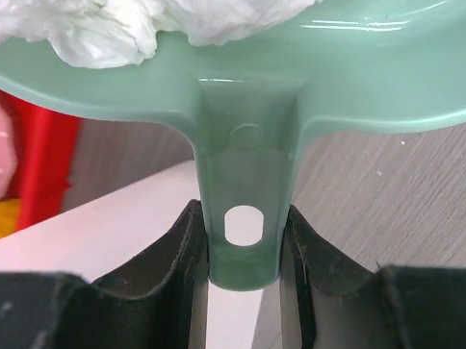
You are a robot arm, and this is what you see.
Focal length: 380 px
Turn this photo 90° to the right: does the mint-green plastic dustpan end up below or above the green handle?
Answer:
below
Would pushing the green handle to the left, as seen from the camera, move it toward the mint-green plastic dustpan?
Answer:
no
